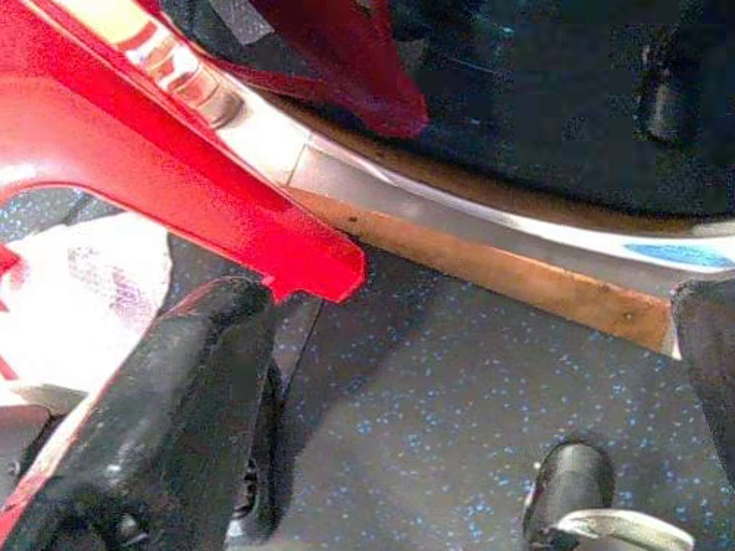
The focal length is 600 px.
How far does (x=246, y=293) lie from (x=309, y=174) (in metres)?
0.79

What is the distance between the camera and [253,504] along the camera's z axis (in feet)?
1.92

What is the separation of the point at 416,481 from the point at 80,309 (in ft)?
1.45

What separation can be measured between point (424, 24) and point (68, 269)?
0.50 m

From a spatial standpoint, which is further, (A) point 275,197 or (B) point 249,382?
(A) point 275,197

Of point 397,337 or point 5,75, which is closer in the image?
point 5,75

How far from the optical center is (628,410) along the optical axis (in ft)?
1.87

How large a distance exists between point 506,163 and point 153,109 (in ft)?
1.14

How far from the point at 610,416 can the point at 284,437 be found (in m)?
0.34

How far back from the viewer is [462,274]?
2.234 feet

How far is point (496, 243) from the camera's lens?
70.3 cm

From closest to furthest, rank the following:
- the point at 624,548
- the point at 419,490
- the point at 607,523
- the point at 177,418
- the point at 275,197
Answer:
the point at 177,418
the point at 624,548
the point at 607,523
the point at 275,197
the point at 419,490

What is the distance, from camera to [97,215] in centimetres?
73.3

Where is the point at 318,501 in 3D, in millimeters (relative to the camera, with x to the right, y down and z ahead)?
(-51, 237, 614)

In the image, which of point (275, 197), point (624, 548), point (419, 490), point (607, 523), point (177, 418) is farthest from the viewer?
point (419, 490)

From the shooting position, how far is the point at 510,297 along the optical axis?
0.61 metres

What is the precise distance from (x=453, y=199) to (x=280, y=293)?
0.20 metres

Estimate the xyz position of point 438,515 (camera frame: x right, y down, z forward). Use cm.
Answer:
(7.2, 24.1, 58.8)

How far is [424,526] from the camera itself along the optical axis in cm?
58.9

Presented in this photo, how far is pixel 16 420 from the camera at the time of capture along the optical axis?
26.3 centimetres

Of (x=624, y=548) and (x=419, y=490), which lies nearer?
(x=624, y=548)

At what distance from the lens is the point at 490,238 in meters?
0.71

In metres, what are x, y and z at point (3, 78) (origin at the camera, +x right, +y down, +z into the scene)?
(-0.161, -0.087, 0.260)
